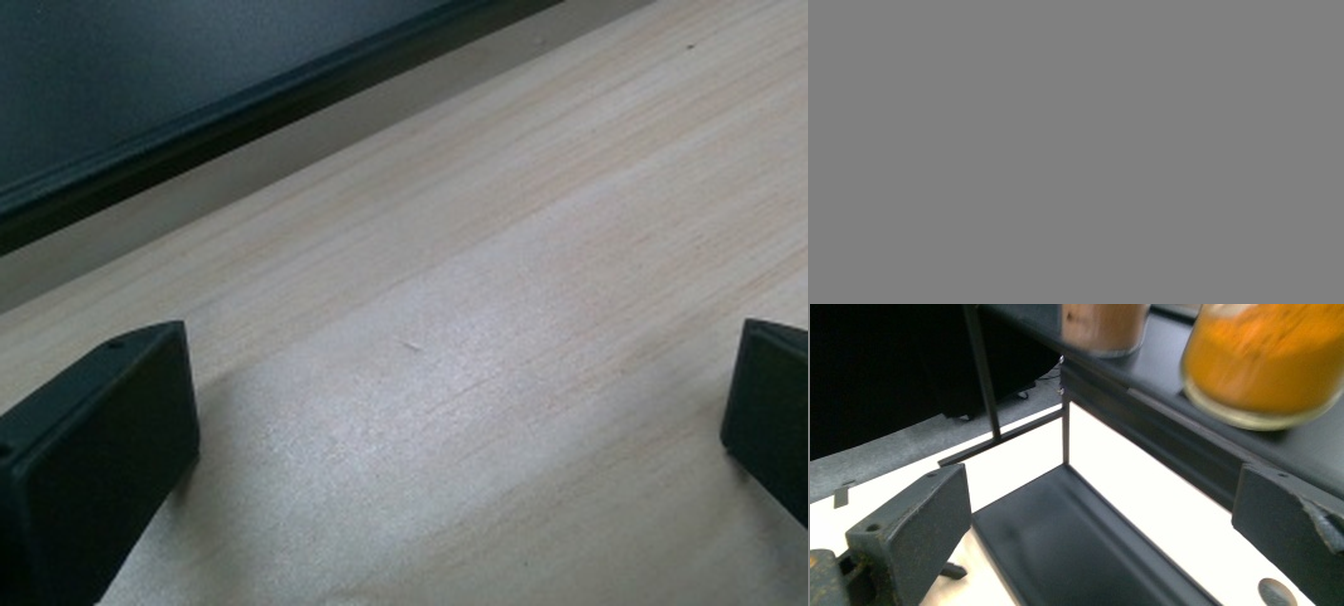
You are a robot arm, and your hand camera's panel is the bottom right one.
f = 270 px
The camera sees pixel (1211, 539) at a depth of 40 centimetres.
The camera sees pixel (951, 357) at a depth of 110 centimetres.
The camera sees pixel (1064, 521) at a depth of 41 centimetres.
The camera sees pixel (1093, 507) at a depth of 43 centimetres.
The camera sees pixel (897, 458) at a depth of 133 centimetres.
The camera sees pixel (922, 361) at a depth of 105 centimetres.
